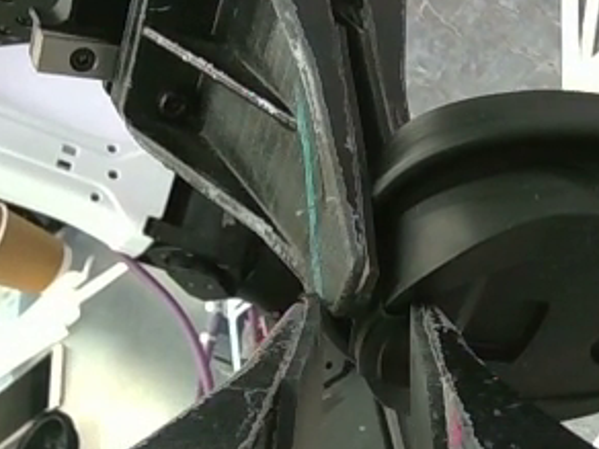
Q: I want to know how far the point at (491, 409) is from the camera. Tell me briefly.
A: The point at (491, 409) sits 9.3 centimeters from the camera.
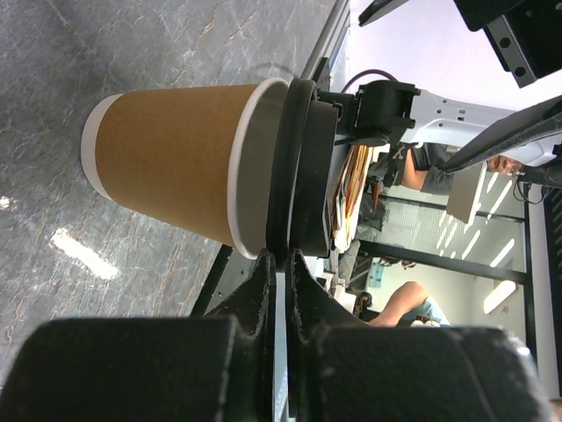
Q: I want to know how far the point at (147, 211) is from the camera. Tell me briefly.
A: The point at (147, 211) sits 17.0 centimeters from the camera.
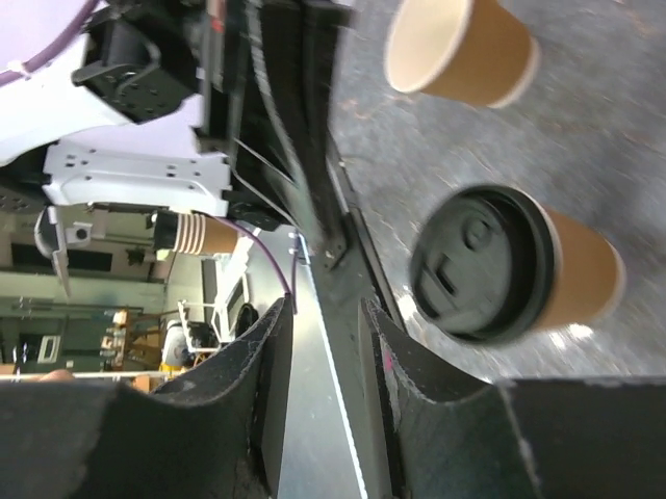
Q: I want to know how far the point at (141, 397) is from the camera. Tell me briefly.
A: The point at (141, 397) sits 3.9 centimeters from the camera.
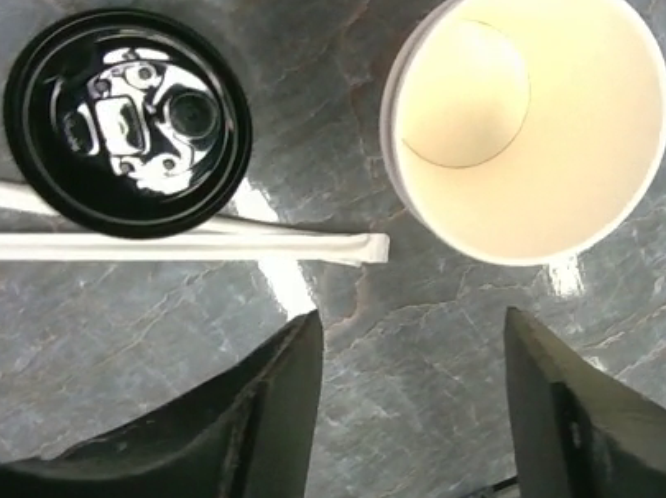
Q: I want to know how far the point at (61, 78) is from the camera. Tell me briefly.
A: The point at (61, 78) sits 26.3 centimeters from the camera.
